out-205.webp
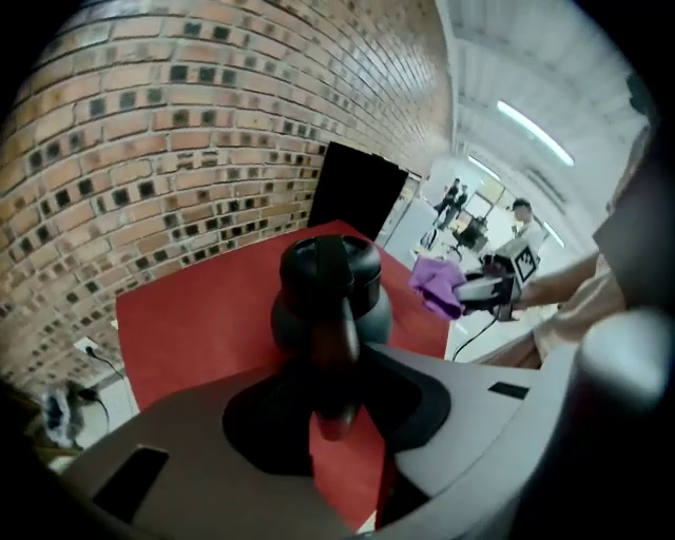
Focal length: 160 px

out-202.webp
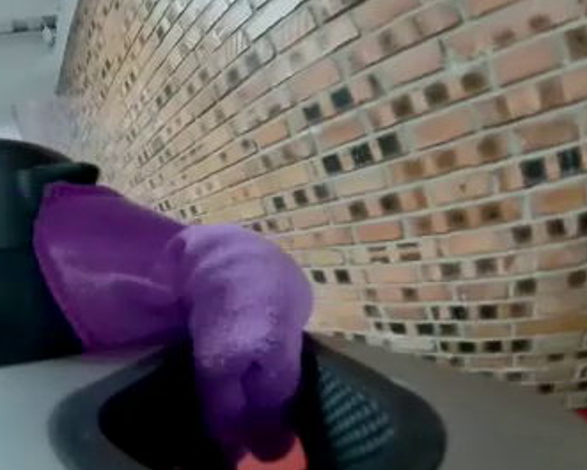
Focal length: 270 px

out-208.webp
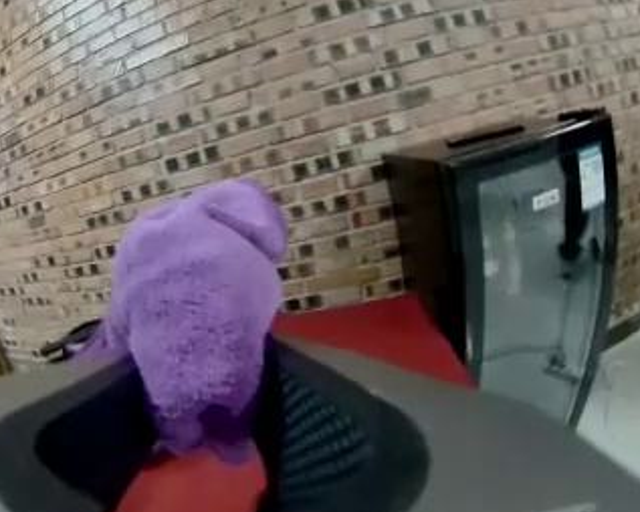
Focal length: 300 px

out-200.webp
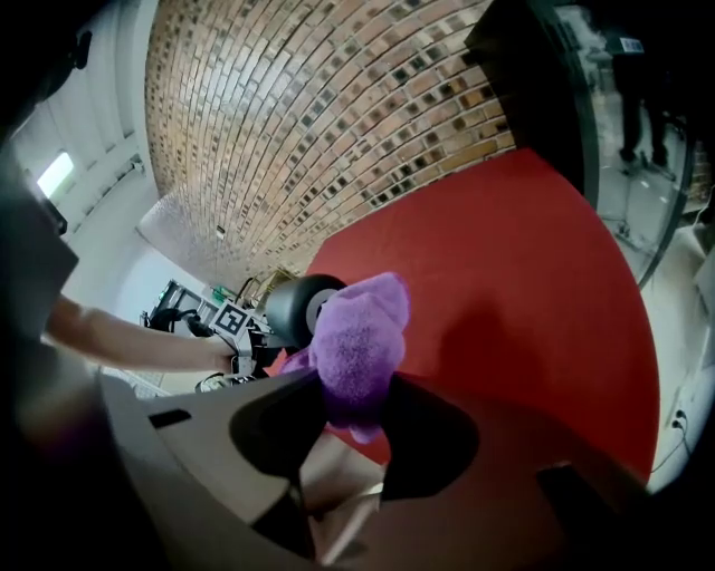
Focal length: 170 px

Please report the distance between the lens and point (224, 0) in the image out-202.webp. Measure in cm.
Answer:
Point (224, 0) in the image out-202.webp sits about 50.4 cm away.
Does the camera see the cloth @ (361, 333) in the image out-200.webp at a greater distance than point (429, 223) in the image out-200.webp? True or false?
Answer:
false
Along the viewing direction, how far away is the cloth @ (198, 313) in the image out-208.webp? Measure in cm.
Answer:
Looks like 8.4 cm.
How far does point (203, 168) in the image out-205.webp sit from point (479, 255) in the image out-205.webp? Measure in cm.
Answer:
roughly 553.5 cm
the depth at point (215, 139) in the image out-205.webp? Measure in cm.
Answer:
Approximately 33.2 cm.
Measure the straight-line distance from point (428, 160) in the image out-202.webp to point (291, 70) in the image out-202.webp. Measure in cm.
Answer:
Roughly 35.0 cm in a straight line.
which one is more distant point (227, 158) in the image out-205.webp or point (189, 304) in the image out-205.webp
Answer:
The farther one is point (227, 158) in the image out-205.webp.
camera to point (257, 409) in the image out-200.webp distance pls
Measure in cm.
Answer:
Point (257, 409) in the image out-200.webp sits about 4.4 cm away.
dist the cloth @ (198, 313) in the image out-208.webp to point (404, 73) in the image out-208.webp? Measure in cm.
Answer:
94.0 cm
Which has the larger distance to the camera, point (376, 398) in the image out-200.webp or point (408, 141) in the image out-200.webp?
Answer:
Point (408, 141) in the image out-200.webp, I'd say.
